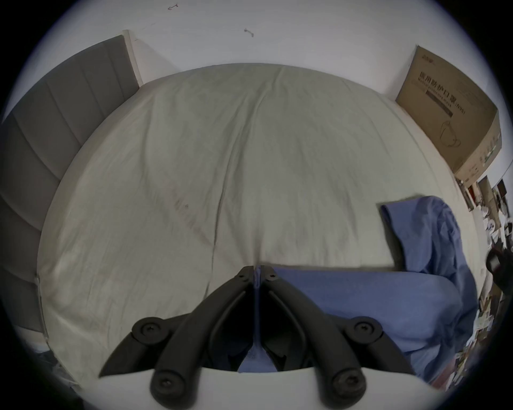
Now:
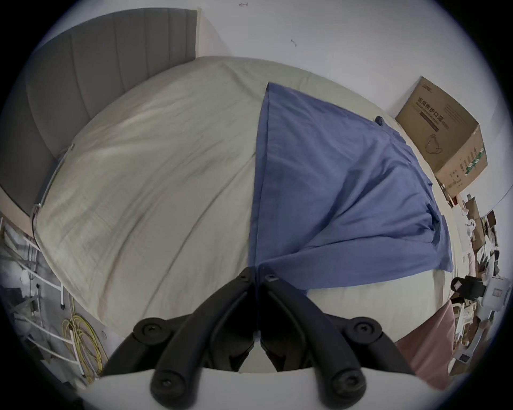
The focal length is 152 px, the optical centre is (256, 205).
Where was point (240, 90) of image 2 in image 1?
[137, 179]
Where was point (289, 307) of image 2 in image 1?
on the gripper
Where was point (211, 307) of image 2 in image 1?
on the gripper
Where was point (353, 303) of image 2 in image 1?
out of view
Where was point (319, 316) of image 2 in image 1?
on the gripper
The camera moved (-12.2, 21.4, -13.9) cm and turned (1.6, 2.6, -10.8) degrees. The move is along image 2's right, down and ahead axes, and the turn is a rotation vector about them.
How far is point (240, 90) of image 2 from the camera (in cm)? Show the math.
Match in image 1: (137, 179)
Lens distortion: too large to triangulate
Estimated depth ≈ 29.6 cm
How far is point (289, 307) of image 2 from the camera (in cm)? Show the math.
Match in image 1: it moves with the camera, so can't triangulate
Estimated depth ≈ 6.2 cm
